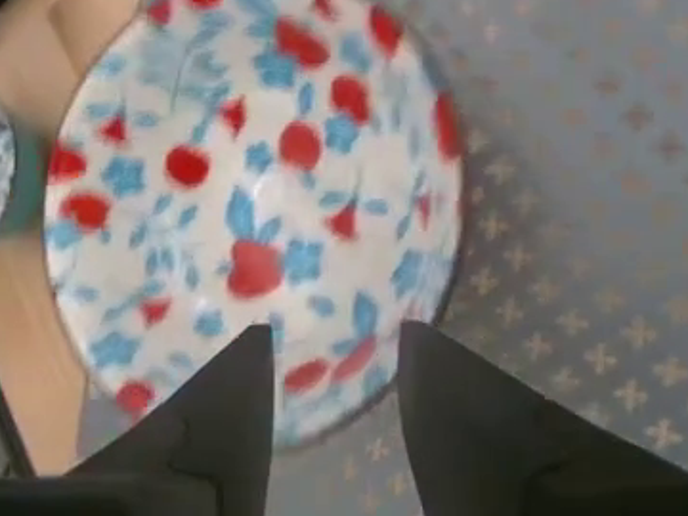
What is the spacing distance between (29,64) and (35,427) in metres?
0.282

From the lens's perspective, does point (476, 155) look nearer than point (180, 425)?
No

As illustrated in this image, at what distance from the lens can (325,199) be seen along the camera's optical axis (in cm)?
18.7

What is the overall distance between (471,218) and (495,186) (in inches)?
0.46

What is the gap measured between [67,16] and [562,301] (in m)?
0.434

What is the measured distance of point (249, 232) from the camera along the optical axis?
0.649 feet

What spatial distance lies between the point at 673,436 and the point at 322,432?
90 millimetres

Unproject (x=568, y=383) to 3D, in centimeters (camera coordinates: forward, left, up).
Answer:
(17.3, -5.9, -3.3)

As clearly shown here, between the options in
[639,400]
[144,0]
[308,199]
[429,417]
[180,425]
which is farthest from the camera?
[144,0]

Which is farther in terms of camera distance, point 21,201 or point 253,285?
point 21,201

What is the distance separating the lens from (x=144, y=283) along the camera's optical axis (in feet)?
0.611

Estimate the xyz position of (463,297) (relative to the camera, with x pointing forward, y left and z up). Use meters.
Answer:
(0.184, -0.034, -0.011)

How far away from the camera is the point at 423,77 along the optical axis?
0.438 feet

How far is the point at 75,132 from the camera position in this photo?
171 millimetres

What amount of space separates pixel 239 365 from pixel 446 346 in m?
0.032

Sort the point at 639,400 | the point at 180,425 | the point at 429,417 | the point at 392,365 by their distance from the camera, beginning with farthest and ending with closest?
the point at 639,400 → the point at 392,365 → the point at 429,417 → the point at 180,425

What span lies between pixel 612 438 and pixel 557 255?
11.1 cm

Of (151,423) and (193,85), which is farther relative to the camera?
(193,85)

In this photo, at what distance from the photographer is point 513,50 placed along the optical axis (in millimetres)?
184

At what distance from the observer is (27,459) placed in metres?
0.446

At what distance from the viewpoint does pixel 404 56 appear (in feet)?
0.450

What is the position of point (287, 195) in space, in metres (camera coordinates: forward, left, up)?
(0.194, 0.018, 0.020)

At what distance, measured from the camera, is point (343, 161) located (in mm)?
181
